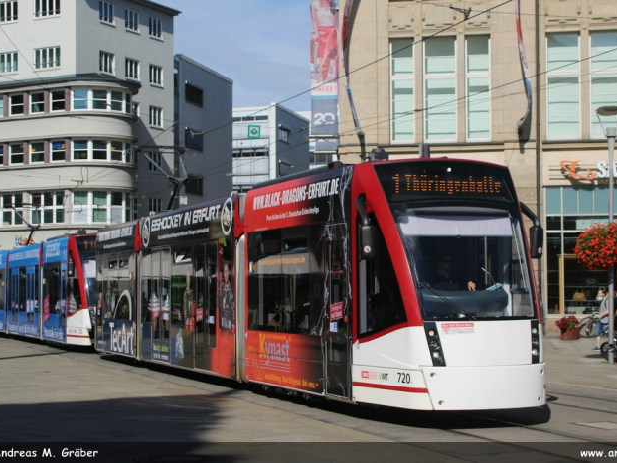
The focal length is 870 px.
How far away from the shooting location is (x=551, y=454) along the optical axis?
8.22 m

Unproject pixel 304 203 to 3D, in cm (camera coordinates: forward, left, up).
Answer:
(1210, 6, 39)

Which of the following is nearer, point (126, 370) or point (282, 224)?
point (282, 224)

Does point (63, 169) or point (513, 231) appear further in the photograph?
point (63, 169)

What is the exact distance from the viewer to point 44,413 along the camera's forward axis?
11.4m

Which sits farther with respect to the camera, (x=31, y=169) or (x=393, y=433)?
(x=31, y=169)

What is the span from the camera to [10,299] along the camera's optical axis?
1239 inches

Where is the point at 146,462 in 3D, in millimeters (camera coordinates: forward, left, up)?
(7729, 1435, -2047)

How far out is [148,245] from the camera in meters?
18.5

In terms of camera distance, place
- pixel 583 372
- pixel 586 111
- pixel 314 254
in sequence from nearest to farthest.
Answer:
pixel 314 254 < pixel 583 372 < pixel 586 111

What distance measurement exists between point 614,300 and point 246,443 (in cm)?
1343

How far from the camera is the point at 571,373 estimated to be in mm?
18045

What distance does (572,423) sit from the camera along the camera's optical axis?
1052cm

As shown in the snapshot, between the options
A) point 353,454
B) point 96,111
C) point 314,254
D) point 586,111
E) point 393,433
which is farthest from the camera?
point 96,111

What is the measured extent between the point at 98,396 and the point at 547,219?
18.6m

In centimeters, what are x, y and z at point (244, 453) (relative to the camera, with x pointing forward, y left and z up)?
(825, 60, -210)

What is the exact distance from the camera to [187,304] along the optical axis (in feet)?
53.0

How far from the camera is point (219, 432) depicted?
9.77 meters

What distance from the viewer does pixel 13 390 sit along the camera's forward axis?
14.5 m

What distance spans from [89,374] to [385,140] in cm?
1430

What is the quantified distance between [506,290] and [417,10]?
810 inches

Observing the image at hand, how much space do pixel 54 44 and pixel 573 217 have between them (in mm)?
38599

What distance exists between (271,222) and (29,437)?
16.7ft
